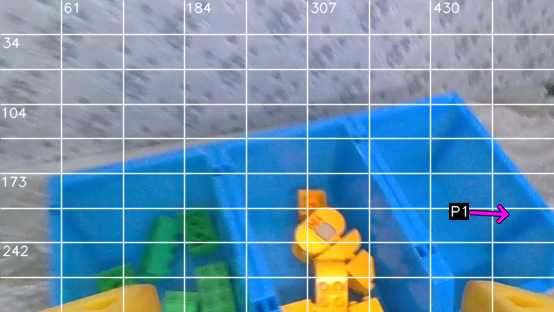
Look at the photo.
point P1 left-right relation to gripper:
right
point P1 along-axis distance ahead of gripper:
31.7 cm
